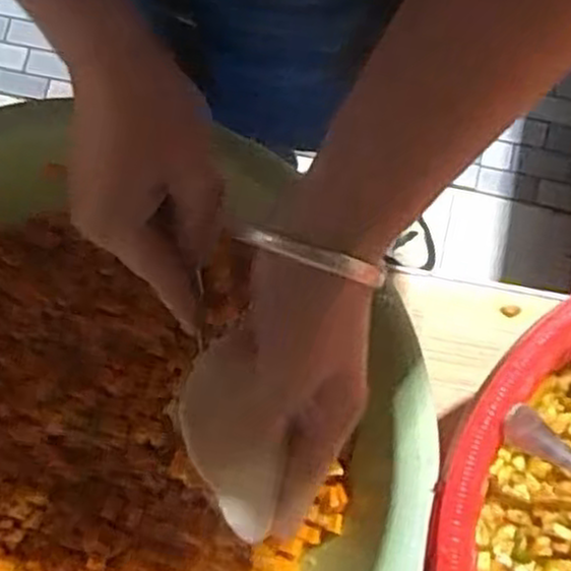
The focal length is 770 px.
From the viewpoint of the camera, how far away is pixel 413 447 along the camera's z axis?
39.5 cm

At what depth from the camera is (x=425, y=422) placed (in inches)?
15.58

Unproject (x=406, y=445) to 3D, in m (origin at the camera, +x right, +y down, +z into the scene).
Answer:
(0.059, 0.080, 0.396)

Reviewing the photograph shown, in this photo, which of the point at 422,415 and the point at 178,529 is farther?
the point at 178,529

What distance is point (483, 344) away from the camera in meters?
0.528

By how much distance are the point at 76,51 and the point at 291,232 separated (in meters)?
0.120

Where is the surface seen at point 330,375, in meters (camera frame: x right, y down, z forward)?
(0.017, 0.037, 0.317)

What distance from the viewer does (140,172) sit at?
0.315m

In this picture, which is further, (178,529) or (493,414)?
(178,529)

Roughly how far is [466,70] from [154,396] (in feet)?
0.884

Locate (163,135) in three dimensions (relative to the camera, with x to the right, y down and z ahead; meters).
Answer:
(-0.052, -0.063, 0.319)

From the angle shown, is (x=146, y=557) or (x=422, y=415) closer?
(x=422, y=415)

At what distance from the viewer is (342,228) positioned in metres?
0.326

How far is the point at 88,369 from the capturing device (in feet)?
1.512

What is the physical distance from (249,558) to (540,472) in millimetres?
175

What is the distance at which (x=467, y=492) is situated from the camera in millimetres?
381

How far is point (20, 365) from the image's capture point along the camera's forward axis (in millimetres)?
460

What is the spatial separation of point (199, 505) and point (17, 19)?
3.771 feet

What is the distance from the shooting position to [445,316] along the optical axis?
21.26 inches

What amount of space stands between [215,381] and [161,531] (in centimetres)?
15.6

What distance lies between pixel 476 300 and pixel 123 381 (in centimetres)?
24.0
